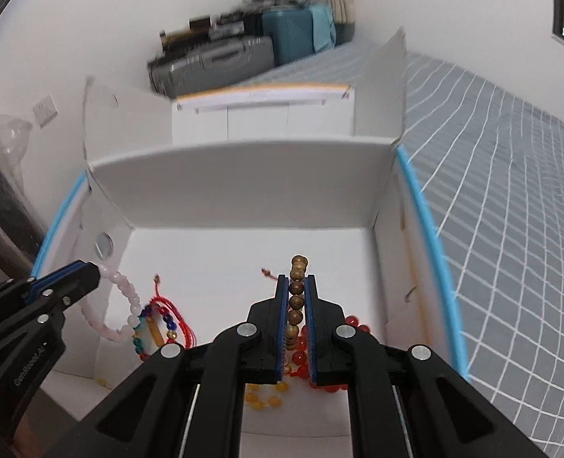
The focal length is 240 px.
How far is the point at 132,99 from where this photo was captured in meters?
0.282

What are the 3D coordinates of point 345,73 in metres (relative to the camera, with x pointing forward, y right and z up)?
(0.687, 0.208, 0.530)

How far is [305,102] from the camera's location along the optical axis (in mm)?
381

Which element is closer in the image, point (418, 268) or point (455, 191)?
point (418, 268)

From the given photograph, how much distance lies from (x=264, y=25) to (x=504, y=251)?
1.060 meters

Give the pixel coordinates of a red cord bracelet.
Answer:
(174, 314)

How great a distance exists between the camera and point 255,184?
230 mm

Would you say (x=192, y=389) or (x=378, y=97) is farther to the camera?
(x=378, y=97)

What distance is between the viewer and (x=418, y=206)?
0.143 metres

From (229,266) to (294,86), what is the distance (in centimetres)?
32.4

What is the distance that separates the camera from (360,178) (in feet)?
0.699

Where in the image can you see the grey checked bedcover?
(529, 203)

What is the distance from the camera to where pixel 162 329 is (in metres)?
0.220

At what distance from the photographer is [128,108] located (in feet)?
0.907

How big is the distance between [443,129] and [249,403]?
0.636m

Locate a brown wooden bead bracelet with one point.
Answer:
(297,302)

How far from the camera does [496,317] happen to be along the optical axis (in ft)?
0.584

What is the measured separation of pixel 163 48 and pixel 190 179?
33.11 inches

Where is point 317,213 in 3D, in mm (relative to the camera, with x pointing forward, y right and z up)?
(258, 38, 16)
